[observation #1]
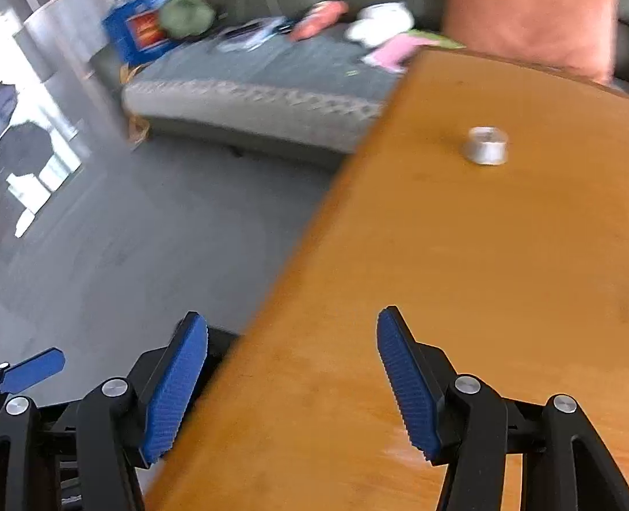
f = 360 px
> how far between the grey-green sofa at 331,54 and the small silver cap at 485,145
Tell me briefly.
Straight line: 85.1 centimetres.
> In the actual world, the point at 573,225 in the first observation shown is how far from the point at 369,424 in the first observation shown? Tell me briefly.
23.3 centimetres
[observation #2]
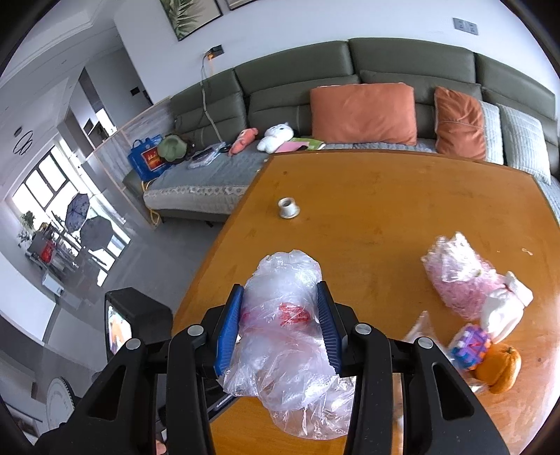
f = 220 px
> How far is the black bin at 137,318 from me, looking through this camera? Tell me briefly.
9.7 centimetres from the camera.
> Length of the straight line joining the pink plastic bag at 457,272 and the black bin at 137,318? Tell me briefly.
~27.5 centimetres
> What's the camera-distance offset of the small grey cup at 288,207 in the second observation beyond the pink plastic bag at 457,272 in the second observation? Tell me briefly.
Estimated 19.2 centimetres.
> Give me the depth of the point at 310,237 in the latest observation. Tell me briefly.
33.0 centimetres.
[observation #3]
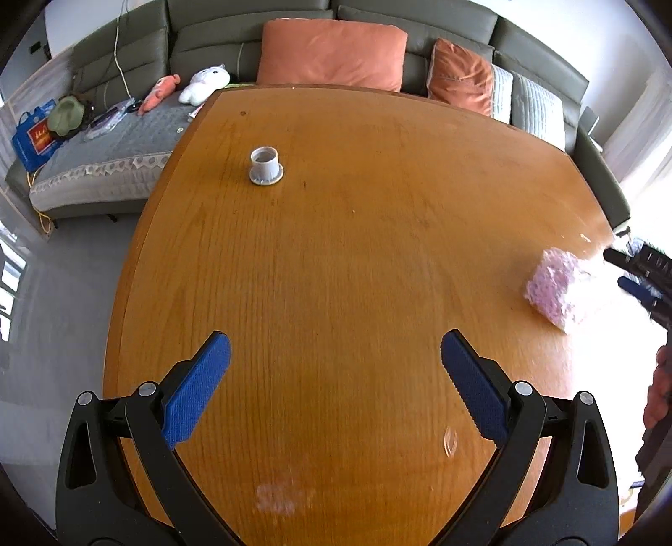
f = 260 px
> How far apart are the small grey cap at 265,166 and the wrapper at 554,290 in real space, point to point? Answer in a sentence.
It's about 28.5 centimetres.
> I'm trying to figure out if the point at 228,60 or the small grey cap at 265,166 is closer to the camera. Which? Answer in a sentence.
It looks like the small grey cap at 265,166 is nearer.
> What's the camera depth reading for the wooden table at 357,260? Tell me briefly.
19.8 centimetres.
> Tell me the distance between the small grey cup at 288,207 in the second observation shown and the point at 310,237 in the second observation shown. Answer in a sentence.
The distance is about 6.5 centimetres.
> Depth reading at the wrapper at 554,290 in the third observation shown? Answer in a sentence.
It's about 17.6 centimetres away.
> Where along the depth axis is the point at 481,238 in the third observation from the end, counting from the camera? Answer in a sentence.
The camera is 26.3 centimetres from the point at 481,238 in the third observation from the end.
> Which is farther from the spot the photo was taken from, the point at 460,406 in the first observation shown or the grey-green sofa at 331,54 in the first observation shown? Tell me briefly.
the grey-green sofa at 331,54 in the first observation shown
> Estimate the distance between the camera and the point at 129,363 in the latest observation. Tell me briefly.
Close to 13.8 centimetres.
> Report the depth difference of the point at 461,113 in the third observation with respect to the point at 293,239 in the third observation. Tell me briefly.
14.6 centimetres behind.
